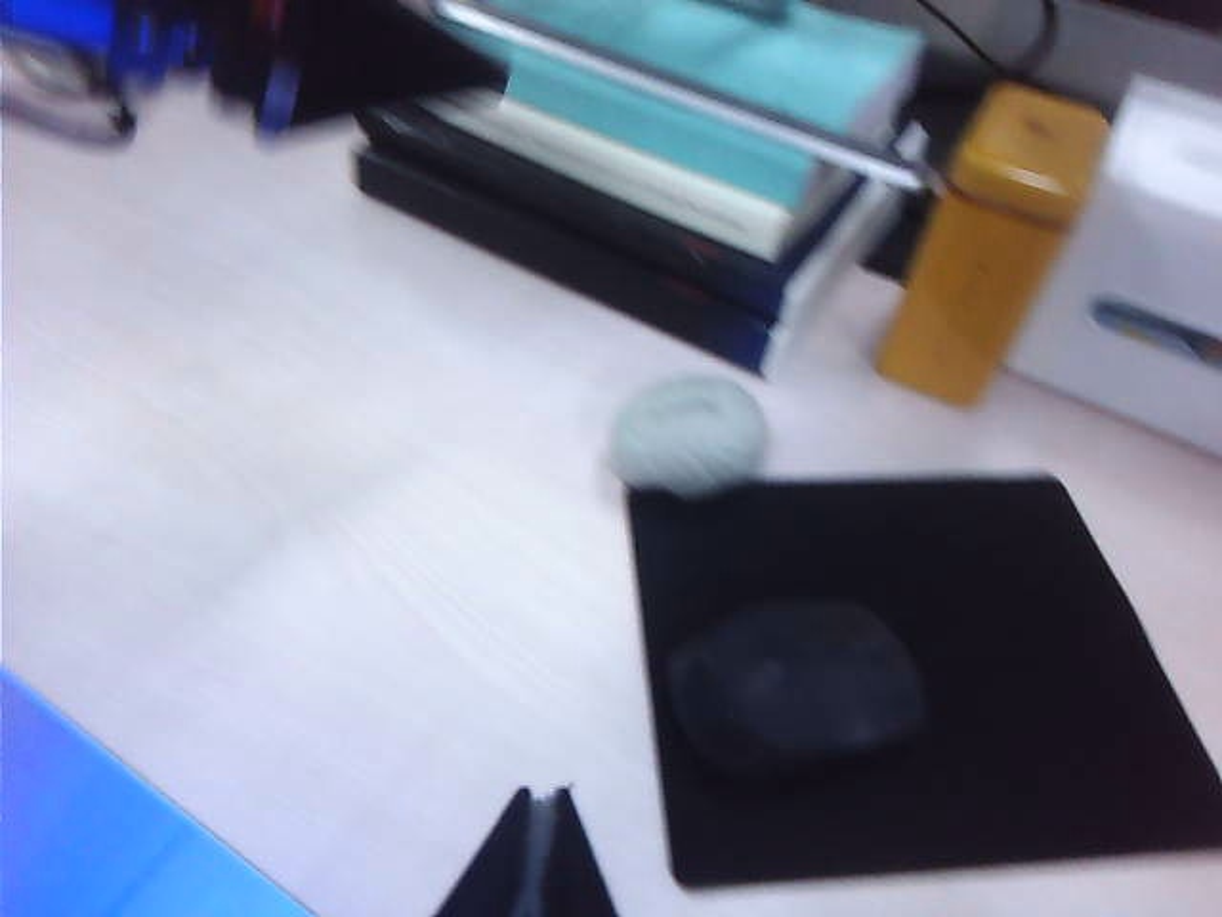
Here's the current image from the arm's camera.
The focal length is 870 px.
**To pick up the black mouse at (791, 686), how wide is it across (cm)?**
It measures about 6.3 centimeters.

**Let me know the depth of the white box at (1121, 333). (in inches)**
Approximately 17.5 inches.

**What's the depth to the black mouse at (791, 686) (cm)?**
It's roughly 31.9 centimeters from the lens.

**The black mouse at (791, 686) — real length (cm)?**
9.7 centimeters end to end.

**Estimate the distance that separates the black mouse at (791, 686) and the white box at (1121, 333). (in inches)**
~10.8 inches

